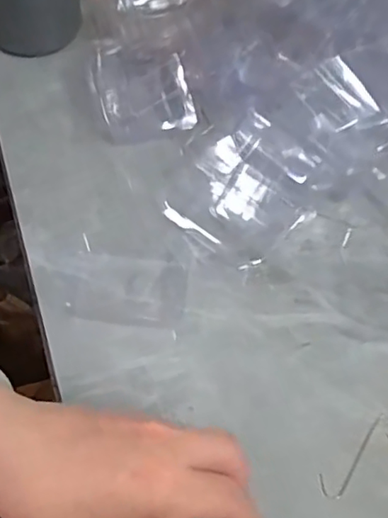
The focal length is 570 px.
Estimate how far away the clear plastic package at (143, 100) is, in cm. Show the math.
Opposite edges: (92, 94), (192, 95)
True size ~ 7.9 cm
Size in pixels = sqrt((192 - 92)**2 + (95 - 94)**2) = 100 px
Distance from the camera = focal length * true size / size in pixels = 570 * 7.9 / 100 = 45.0 cm
